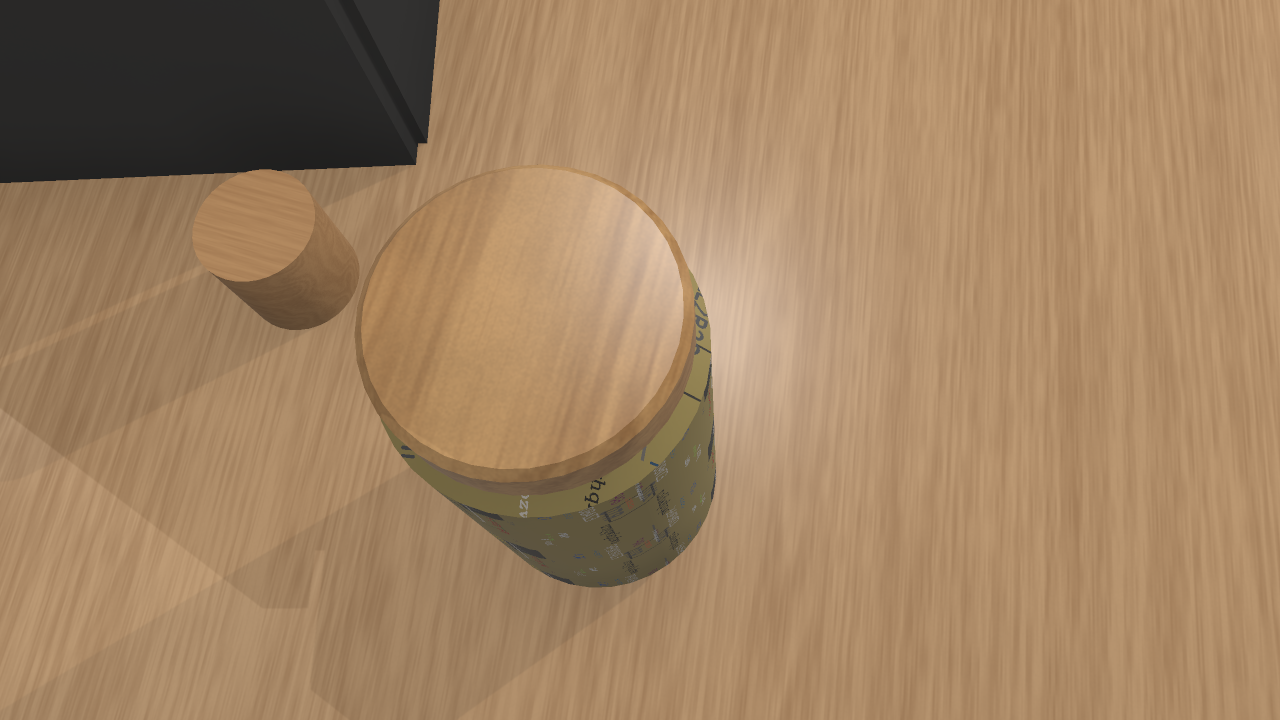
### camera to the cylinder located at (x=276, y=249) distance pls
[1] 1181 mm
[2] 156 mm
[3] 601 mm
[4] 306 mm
[4]

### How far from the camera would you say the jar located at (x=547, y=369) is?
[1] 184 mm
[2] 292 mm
[1]

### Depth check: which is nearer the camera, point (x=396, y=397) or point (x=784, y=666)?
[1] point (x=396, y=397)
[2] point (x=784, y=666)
[1]

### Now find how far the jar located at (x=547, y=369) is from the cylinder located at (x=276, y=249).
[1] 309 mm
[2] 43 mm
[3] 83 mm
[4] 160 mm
[4]

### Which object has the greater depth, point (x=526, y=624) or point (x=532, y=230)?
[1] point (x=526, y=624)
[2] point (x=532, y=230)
[1]

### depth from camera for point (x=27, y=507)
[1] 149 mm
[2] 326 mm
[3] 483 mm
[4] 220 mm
[2]

